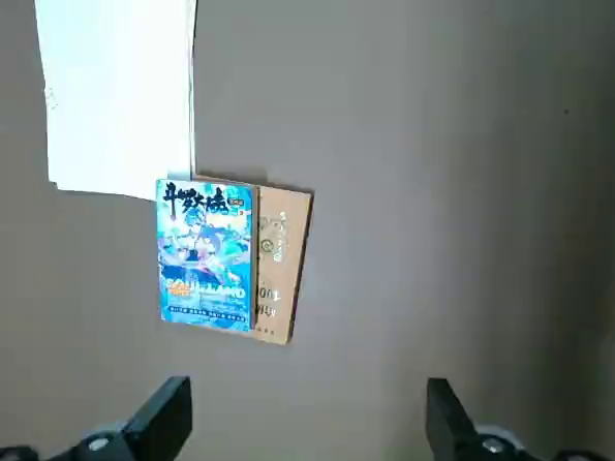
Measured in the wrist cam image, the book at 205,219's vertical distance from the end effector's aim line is 47mm up.
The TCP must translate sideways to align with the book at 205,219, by 175mm to the left.
